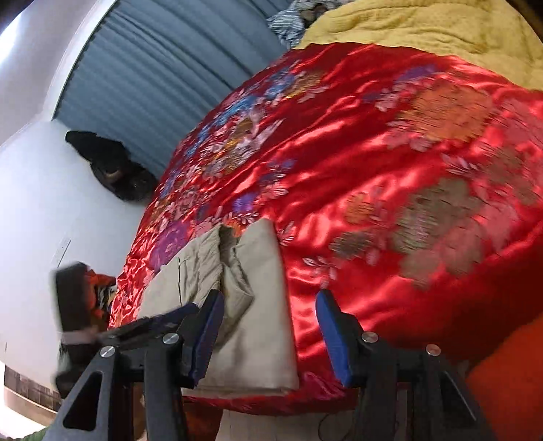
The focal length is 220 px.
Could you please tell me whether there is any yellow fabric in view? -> Yes, there is.
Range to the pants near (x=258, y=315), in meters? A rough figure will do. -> 0.2 metres
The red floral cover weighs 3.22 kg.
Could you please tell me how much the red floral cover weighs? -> 3.22 kg
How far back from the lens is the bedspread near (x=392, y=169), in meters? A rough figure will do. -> 0.2 metres
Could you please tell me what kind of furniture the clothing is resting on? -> A bed
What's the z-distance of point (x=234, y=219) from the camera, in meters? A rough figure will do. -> 0.4 metres
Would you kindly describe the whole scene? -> A greyish-beige garment that looks like trousers lies near the edge of a bed with a shiny red floral cover. Black gripper parts are in the foreground, and a dark item sits near the pale wall on the left. Yellow and blue-grey fabrics can be seen towards the far side.
